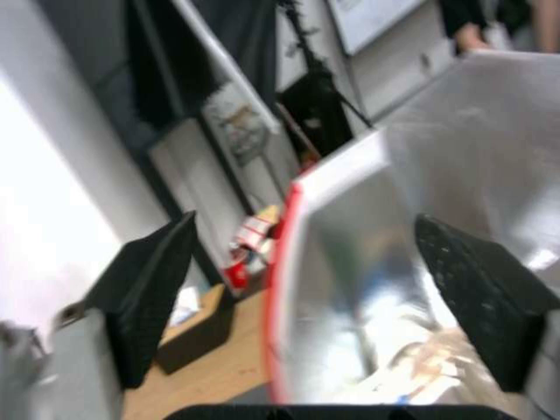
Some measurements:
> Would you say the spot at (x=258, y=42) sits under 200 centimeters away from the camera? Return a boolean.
True
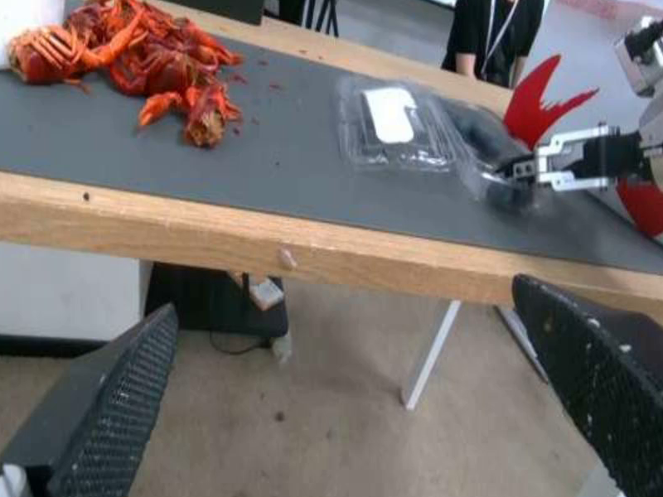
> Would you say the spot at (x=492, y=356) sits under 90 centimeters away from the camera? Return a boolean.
False
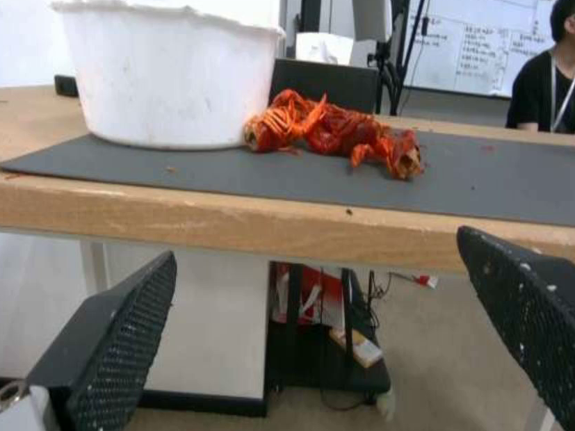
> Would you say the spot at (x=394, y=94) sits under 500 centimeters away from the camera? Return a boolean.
True
